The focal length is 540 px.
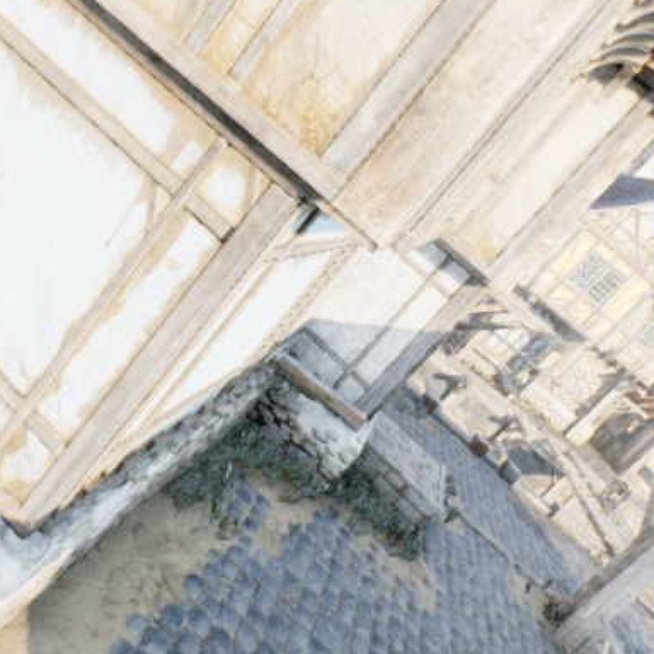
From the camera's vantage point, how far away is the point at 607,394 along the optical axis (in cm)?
2460

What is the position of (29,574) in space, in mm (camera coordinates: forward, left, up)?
(3741, 1918, -1558)

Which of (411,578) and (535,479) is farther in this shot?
(535,479)

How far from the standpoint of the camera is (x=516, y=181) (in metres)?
6.65

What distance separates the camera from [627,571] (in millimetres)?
9748

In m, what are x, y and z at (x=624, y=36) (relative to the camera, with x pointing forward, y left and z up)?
(5.11, -2.95, 2.90)

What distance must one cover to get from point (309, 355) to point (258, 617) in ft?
11.4

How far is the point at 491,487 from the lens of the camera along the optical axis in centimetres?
1375

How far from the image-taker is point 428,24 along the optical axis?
2381mm

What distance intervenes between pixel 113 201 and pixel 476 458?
13137mm

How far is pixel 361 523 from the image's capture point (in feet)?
28.5

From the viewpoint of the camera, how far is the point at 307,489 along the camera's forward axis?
8094 millimetres

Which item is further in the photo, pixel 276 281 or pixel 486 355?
pixel 486 355

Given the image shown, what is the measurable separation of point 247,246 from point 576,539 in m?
14.9

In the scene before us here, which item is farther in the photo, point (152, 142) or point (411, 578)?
point (411, 578)

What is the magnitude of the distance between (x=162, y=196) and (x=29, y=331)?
1.29 metres

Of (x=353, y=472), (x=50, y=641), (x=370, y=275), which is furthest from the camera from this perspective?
(x=353, y=472)

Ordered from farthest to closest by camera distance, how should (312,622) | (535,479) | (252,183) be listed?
(535,479) → (312,622) → (252,183)

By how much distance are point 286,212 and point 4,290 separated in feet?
6.55

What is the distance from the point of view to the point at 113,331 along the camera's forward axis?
336 cm

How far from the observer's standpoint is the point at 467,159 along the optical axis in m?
2.72

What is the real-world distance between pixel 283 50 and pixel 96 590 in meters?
4.71

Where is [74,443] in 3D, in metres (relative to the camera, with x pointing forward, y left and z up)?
(3.53, 1.59, -0.70)
